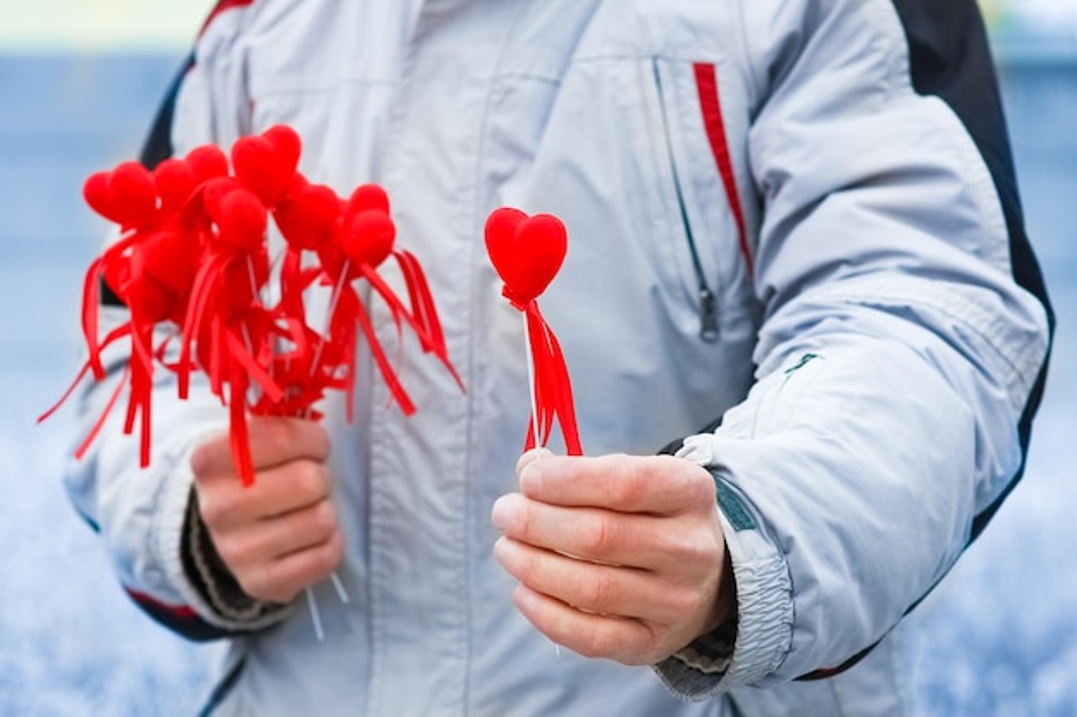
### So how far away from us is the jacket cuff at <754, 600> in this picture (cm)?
89.7 centimetres

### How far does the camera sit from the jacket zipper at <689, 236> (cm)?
109.7 centimetres

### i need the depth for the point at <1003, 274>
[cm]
104.2 centimetres

